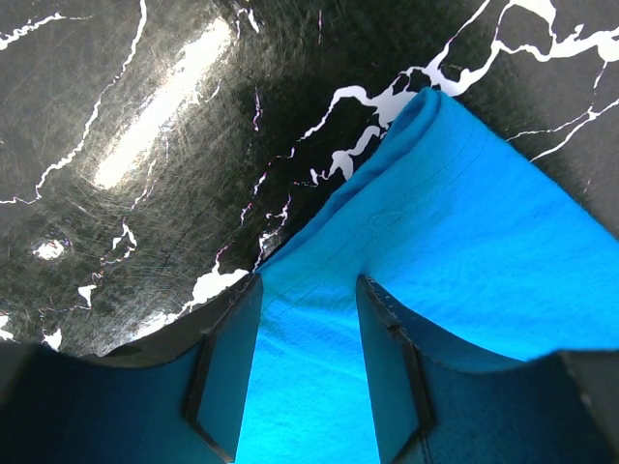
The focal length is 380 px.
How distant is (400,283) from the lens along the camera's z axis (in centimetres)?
15.7

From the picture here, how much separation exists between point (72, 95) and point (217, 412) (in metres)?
0.10

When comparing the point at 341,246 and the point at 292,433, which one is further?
the point at 292,433

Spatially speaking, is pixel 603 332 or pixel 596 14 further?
pixel 603 332

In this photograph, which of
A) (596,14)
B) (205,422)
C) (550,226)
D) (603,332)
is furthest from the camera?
(603,332)

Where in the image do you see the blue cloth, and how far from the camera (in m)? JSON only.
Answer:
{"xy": [464, 222], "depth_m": 0.140}

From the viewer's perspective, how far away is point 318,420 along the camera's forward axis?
20.8 centimetres

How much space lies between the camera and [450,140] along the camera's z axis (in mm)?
123

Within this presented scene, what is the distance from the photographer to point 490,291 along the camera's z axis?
0.524ft

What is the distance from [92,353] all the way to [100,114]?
11.1 cm

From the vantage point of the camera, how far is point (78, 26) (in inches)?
4.17

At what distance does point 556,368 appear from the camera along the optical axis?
0.03m

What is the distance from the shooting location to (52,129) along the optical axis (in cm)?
12.0

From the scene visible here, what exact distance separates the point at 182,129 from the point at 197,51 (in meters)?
0.02

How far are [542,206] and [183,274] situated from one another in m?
0.14

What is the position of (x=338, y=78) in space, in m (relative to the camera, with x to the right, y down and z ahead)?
(0.008, -0.048, 0.116)

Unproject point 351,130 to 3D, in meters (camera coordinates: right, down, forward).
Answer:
(0.013, -0.034, 0.124)

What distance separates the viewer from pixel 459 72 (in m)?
0.12
